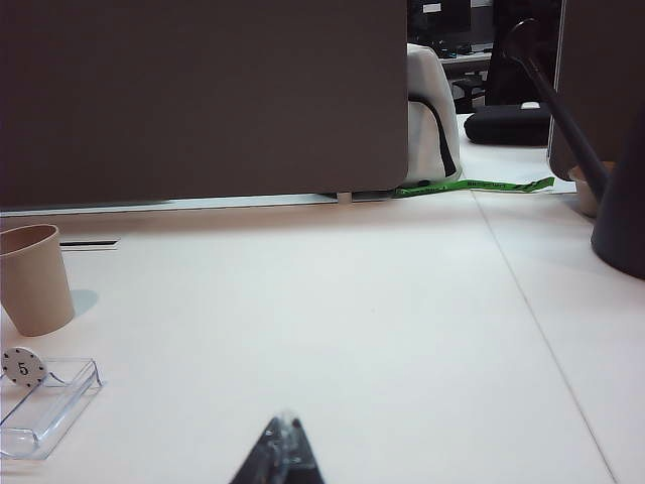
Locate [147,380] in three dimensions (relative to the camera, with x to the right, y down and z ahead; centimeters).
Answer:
(-14.8, 11.5, 37.8)

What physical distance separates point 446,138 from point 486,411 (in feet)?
1.684

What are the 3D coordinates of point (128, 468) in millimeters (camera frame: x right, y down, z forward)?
(-130, 148, 299)

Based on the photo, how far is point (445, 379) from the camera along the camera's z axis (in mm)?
348

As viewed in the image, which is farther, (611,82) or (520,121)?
(520,121)

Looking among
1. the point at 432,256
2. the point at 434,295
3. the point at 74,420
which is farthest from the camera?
the point at 432,256

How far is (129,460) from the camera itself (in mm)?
305

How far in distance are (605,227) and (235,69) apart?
1.663 feet

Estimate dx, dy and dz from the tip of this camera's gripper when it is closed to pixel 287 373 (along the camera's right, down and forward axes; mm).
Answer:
(-24, 70, 274)

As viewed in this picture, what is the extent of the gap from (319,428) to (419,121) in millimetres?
532

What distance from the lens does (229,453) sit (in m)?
0.303

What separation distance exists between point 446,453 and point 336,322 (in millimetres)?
167

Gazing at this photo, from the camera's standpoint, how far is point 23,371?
374mm

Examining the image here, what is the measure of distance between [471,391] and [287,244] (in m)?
0.326

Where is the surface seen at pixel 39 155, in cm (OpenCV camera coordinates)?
(-46.5, -13.7, 74.2)

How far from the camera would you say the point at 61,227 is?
0.743m

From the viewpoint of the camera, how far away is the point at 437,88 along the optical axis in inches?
28.19

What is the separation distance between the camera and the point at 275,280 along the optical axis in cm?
51.4

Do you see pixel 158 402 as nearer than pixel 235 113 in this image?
Yes

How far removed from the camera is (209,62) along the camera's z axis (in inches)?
25.43

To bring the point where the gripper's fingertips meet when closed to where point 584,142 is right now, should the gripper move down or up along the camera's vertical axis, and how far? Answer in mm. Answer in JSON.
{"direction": "up", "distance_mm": 156}

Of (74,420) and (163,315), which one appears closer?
(74,420)

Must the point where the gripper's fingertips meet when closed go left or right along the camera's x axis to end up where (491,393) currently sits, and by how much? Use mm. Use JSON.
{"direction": "right", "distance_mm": 126}

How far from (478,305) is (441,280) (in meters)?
0.055

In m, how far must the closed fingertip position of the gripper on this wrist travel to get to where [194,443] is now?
0.254

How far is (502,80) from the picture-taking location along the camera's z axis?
250.4 cm

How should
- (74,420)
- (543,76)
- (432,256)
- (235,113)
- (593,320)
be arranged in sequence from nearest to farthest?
1. (74,420)
2. (593,320)
3. (432,256)
4. (543,76)
5. (235,113)
